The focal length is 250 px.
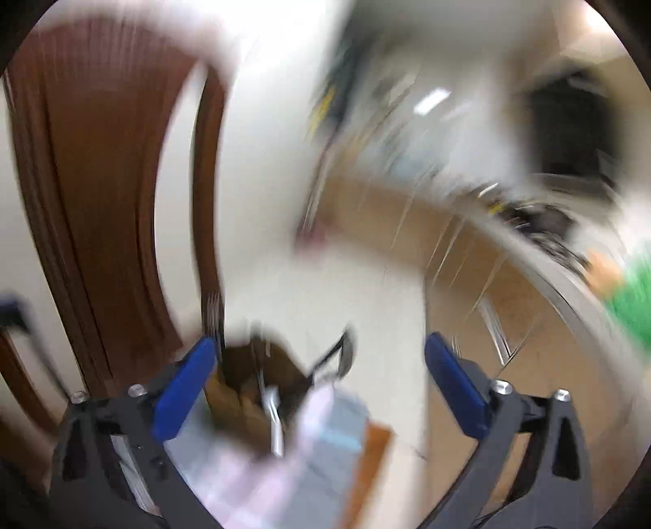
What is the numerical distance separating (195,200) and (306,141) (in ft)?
4.44

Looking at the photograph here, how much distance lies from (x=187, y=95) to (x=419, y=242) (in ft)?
6.57

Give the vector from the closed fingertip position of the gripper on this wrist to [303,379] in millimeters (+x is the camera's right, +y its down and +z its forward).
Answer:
(-25, 110, 168)

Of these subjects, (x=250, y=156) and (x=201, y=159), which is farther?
(x=250, y=156)

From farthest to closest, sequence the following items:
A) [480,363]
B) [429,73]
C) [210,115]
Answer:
[429,73], [480,363], [210,115]

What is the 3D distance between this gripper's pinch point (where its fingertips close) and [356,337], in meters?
1.22

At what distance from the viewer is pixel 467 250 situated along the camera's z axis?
1.25 meters

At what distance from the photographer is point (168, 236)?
76.7cm

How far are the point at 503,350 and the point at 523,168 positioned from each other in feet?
5.92

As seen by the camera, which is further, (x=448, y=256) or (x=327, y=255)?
(x=327, y=255)

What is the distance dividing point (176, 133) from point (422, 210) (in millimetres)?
1880

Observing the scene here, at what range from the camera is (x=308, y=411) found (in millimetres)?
401

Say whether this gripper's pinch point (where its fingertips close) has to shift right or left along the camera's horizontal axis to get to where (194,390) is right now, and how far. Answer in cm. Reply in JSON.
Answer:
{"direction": "left", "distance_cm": 5.2}

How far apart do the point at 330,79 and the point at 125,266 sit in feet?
6.70

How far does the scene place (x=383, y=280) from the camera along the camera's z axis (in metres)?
1.93

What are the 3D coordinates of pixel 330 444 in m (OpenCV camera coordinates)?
(0.014, 0.303, 0.343)

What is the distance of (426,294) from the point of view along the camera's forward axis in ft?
5.99

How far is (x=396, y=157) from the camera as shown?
229.9cm

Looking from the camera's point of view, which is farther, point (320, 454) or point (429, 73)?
point (429, 73)

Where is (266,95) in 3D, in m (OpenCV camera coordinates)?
(-0.247, -0.756, 0.912)

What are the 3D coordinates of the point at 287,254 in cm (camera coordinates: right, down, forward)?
(-26.0, -7.6, 189.0)

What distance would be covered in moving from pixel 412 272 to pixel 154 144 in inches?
87.65

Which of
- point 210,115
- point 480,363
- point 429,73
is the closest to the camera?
point 210,115

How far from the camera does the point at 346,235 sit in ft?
7.53

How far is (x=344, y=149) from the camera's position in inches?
95.83

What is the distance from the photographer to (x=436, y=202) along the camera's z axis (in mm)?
1891

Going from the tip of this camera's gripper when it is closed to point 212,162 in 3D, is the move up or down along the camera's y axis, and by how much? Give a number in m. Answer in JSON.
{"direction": "up", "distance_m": 0.194}
